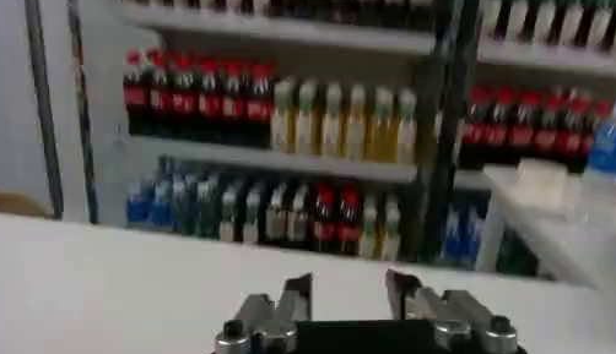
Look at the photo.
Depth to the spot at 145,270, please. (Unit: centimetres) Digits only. 40.0
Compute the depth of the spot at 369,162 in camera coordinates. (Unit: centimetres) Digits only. 115.6
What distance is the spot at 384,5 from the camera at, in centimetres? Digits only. 113.5
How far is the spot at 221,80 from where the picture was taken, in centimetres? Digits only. 117.9
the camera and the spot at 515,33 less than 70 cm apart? No
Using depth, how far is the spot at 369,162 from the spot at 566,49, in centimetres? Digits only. 60.3
